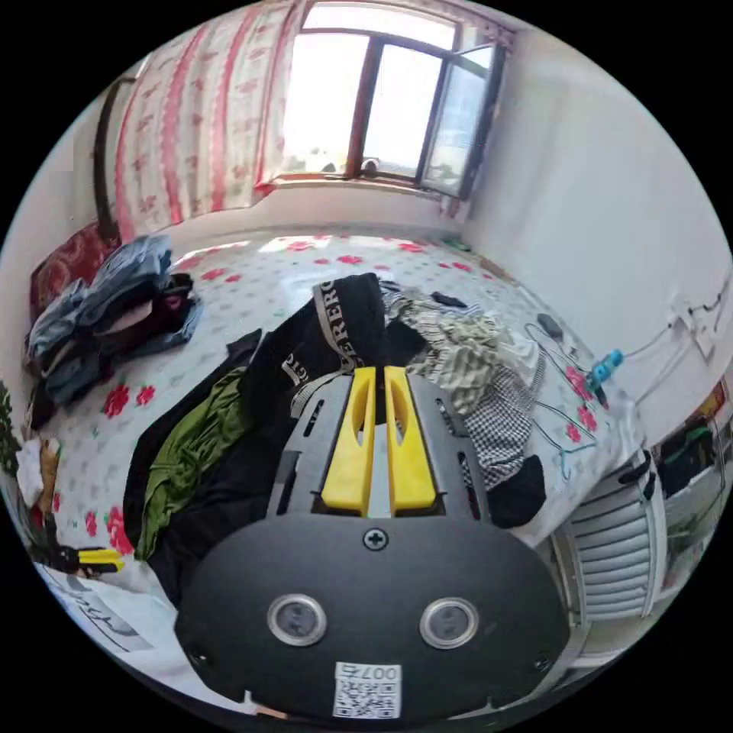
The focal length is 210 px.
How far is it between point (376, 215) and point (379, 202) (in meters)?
0.10

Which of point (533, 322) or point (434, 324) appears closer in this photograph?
point (434, 324)

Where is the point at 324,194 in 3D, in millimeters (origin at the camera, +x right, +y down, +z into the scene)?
(-276, -1150, 1085)

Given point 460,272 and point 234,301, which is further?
point 460,272

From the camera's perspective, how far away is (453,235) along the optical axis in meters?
1.51

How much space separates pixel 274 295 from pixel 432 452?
809mm

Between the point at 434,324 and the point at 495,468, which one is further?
the point at 434,324

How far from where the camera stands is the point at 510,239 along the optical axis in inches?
42.43

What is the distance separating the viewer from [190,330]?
54.2 centimetres

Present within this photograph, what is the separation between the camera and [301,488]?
0.07 m

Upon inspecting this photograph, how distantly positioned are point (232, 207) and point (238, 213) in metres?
0.06

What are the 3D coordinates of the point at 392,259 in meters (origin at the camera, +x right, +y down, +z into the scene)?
(0.132, -0.618, 1.067)

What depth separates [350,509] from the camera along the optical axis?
0.07 metres

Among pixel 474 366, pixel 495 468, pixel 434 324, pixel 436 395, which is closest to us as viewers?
pixel 436 395

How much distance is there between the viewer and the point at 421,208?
1294 millimetres

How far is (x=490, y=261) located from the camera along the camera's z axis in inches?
49.68

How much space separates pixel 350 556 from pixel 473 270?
1.49 metres

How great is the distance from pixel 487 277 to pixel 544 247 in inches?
16.49

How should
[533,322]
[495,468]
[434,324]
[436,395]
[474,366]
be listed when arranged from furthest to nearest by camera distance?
1. [533,322]
2. [434,324]
3. [474,366]
4. [495,468]
5. [436,395]

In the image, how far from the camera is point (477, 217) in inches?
49.59

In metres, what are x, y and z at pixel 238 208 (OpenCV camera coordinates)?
(-0.829, -1.057, 0.983)

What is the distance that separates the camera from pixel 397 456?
0.08m

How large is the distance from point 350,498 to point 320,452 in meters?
0.02
